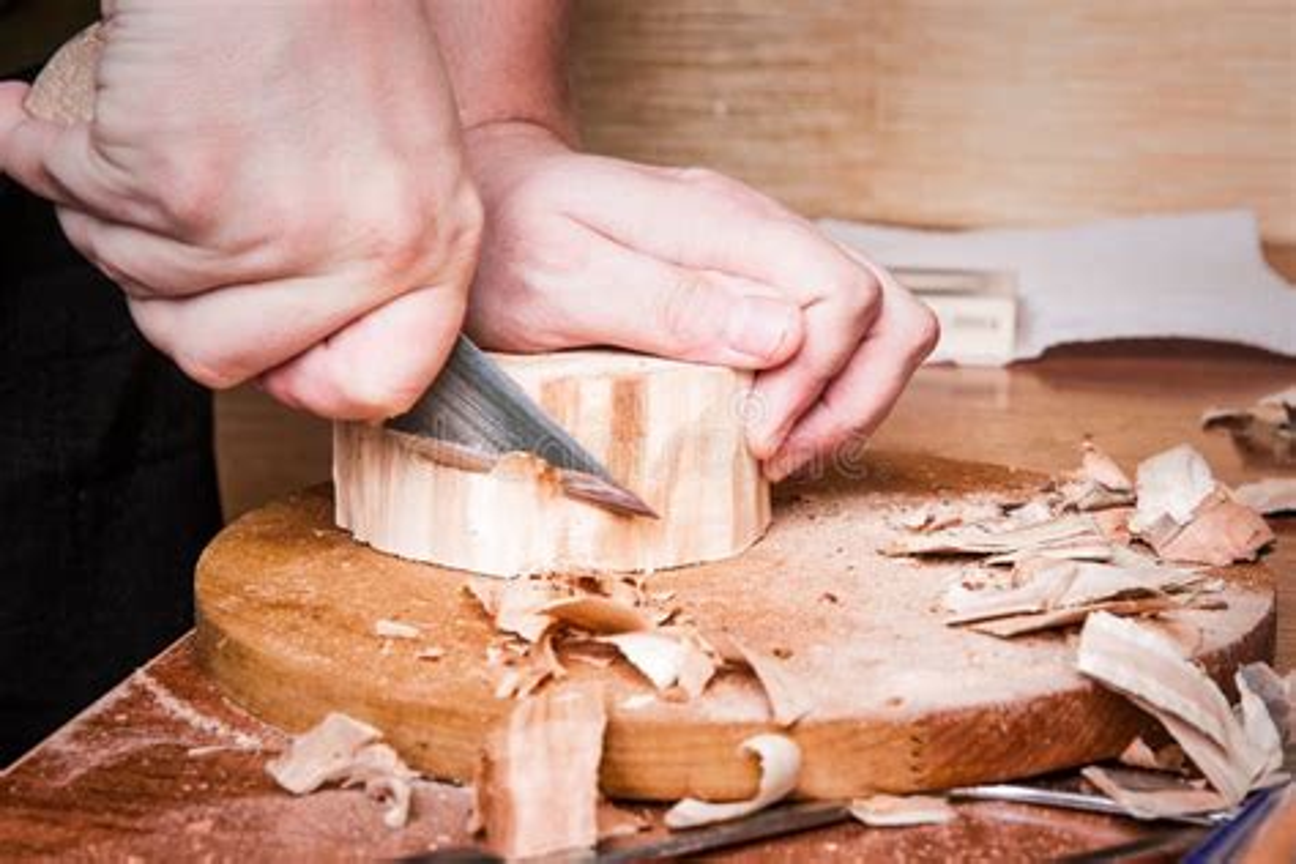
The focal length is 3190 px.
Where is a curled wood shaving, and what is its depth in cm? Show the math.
Location: (999, 537)
Edges: (884, 550), (1097, 531)
Apparent size = √((1097 - 884)² + (550 - 531)²) = 214 px
Actual size ≈ 5.5 cm
Distance = focal length · actual size / apparent size = 3190 · 5.5 / 214 = 82.0 cm
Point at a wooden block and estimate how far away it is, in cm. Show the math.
Location: (531, 504)
Edges: (340, 509), (750, 455)
Apparent size = √((750 - 340)² + (509 - 455)²) = 414 px
Actual size ≈ 10.4 cm
Distance = focal length · actual size / apparent size = 3190 · 10.4 / 414 = 80.1 cm
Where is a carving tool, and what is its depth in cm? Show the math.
Location: (460, 386)
Edges: (45, 69), (652, 512)
Apparent size = √((652 - 45)² + (512 - 69)²) = 751 px
Actual size ≈ 18.6 cm
Distance = focal length · actual size / apparent size = 3190 · 18.6 / 751 = 79.0 cm
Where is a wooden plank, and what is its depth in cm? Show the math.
Location: (761, 602)
Edges: (203, 635), (1270, 652)
Apparent size = √((1270 - 203)² + (652 - 635)²) = 1067 px
Actual size ≈ 24.6 cm
Distance = focal length · actual size / apparent size = 3190 · 24.6 / 1067 = 73.5 cm
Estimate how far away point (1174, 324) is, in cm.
115.0
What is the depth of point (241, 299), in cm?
75.6
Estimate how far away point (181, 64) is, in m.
0.72
